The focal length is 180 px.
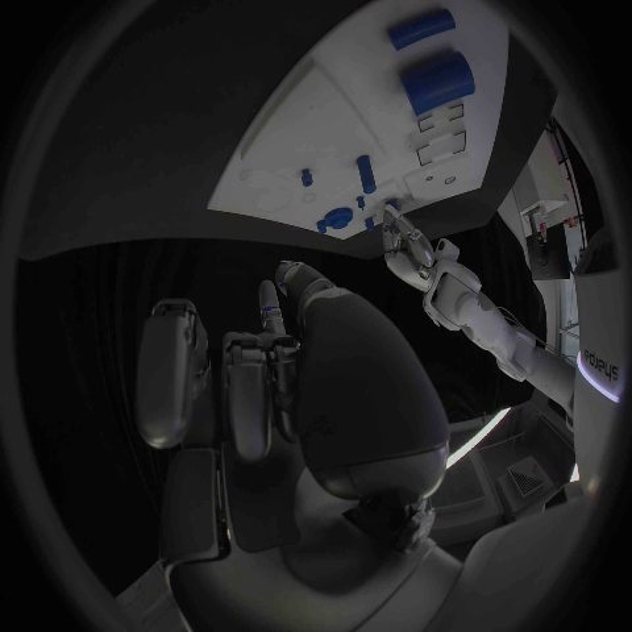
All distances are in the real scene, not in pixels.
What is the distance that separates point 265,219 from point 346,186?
16.1 cm

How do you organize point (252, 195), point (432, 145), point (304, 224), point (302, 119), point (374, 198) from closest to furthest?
point (302, 119) → point (432, 145) → point (252, 195) → point (374, 198) → point (304, 224)

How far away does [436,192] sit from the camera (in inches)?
11.01

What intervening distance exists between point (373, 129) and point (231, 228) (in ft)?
0.916

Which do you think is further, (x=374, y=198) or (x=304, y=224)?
(x=304, y=224)

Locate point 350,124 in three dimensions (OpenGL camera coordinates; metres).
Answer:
(0.040, 0.155, -0.137)

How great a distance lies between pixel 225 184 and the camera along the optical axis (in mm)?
196

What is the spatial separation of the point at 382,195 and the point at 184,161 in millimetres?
319

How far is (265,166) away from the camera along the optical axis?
0.560ft

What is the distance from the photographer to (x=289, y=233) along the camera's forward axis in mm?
409

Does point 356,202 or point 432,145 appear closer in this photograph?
point 432,145

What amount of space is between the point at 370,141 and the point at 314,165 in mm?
72

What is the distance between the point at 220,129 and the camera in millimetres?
126

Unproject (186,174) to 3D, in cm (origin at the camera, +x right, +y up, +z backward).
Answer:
(-15.3, 13.9, -15.9)

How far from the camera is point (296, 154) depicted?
0.543 ft

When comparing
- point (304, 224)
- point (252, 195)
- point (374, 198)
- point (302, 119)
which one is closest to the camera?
point (302, 119)

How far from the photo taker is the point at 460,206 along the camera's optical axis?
0.346 metres

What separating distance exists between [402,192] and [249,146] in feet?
0.935

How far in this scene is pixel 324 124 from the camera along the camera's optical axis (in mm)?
133

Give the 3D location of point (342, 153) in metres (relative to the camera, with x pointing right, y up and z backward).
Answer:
(0.038, 0.154, -0.175)

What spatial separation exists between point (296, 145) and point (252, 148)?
0.046 meters

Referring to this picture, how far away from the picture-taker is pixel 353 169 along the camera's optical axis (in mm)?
205
